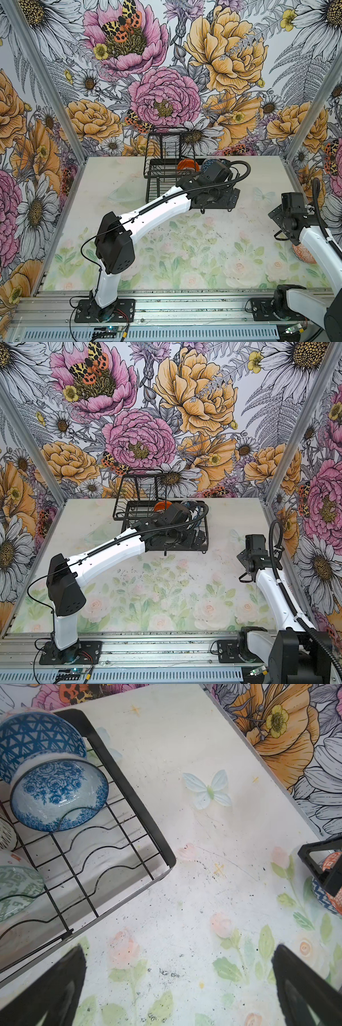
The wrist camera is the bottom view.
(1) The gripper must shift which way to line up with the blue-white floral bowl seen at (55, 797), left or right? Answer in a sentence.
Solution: Aligning the TCP with the blue-white floral bowl seen at (55, 797) requires a shift to the left.
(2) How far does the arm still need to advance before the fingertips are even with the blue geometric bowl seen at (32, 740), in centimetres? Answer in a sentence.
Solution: In the gripper's forward direction, the gap from the tips to the blue geometric bowl seen at (32, 740) measures 20.7 centimetres.
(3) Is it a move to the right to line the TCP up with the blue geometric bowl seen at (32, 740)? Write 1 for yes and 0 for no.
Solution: 0
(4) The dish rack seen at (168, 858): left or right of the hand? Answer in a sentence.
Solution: The dish rack seen at (168, 858) is positioned to the gripper's left.
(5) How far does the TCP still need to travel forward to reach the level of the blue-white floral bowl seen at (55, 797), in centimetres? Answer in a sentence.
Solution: The gripper's remaining advance to be level with the blue-white floral bowl seen at (55, 797) is 23.4 centimetres.
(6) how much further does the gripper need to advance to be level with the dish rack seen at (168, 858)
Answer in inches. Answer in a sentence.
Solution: Along the gripper's pointing direction, the dish rack seen at (168, 858) lies ahead of the fingertips by 7.5 inches.
